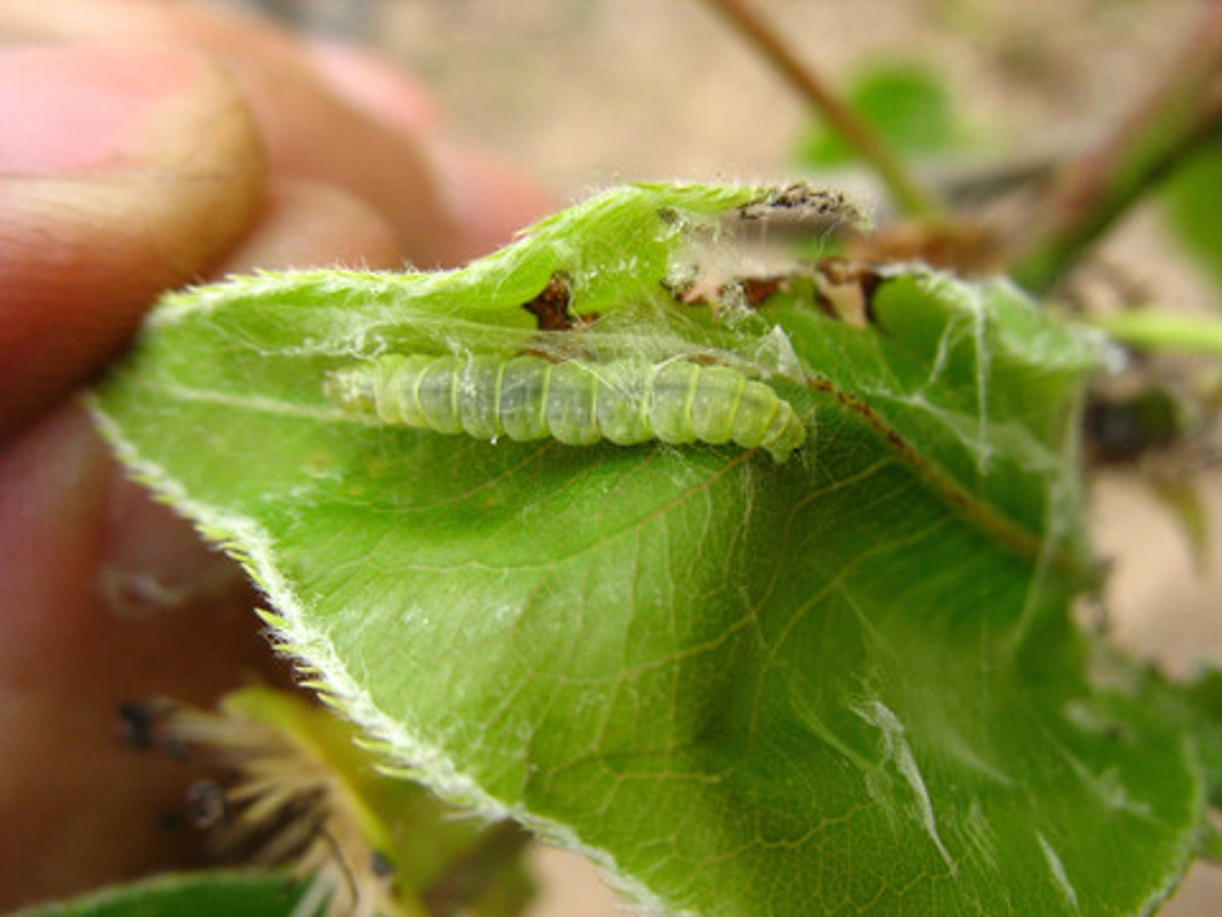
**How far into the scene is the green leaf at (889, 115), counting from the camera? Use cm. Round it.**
12 cm.

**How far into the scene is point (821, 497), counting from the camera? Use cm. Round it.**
5 cm.

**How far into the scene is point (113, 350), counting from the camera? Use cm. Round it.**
5 cm.

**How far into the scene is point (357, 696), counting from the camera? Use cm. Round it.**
4 cm.

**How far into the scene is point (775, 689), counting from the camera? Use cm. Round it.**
4 cm.

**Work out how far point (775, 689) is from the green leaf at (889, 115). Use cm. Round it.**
8 cm.

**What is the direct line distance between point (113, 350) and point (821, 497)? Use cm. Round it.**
3 cm.

